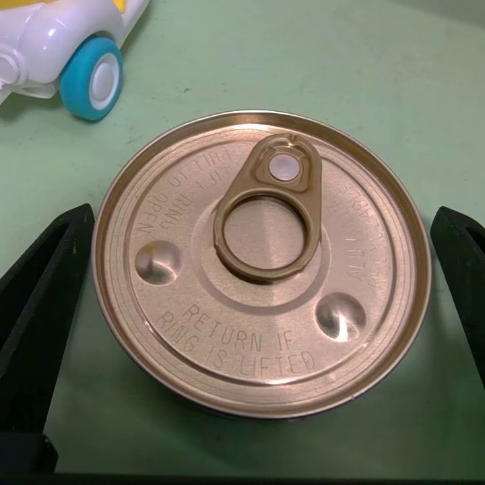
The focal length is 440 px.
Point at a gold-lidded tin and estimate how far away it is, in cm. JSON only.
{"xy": [261, 260], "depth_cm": 10.5}
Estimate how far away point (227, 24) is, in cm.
17.1
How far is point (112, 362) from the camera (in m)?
0.118
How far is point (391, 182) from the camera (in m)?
0.118
